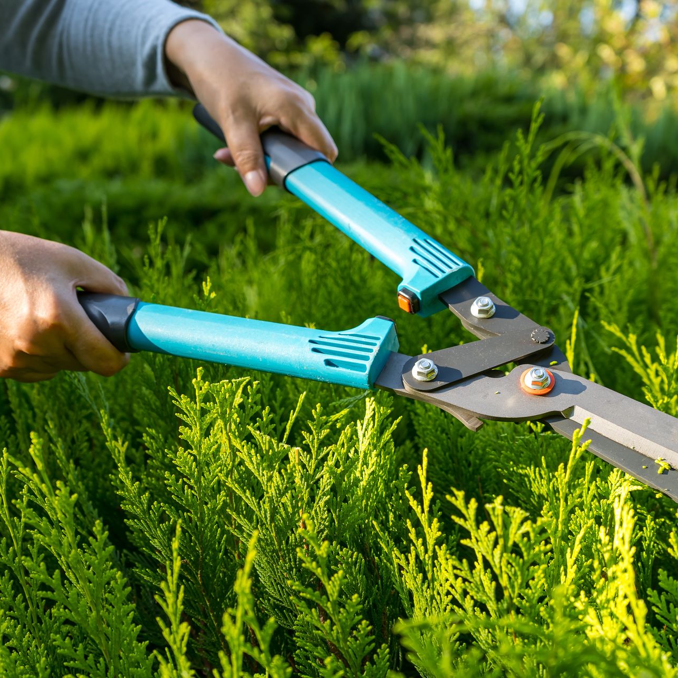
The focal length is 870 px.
grip width for the teal plastic handle at 359,217 (metres) = 0.03
the teal plastic handle at 359,217 span (metres) = 0.23
